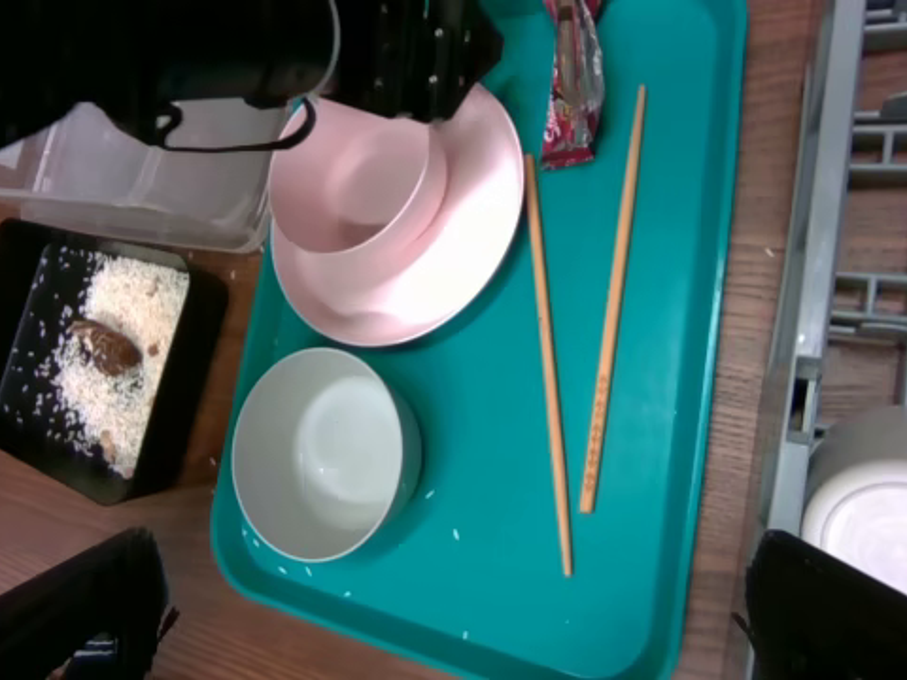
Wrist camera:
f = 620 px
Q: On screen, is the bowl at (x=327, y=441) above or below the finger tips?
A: The bowl at (x=327, y=441) appears above the finger tips in the photo.
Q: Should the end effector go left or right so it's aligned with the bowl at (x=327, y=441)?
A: The bowl at (x=327, y=441)? left.
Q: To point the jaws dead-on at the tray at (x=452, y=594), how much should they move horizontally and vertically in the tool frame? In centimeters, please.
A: You'd move 0.2 cm to the left and 20.7 cm down.
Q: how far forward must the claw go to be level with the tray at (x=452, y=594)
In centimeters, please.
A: The tray at (x=452, y=594) is 18.5 cm ahead.
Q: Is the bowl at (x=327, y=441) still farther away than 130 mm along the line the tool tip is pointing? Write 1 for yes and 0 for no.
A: 1
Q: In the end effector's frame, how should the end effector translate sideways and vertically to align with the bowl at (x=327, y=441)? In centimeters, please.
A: The sideways and vertical offset from the gripper's axis to the bowl at (x=327, y=441) is 8.3 cm to the left and 15.5 cm down.
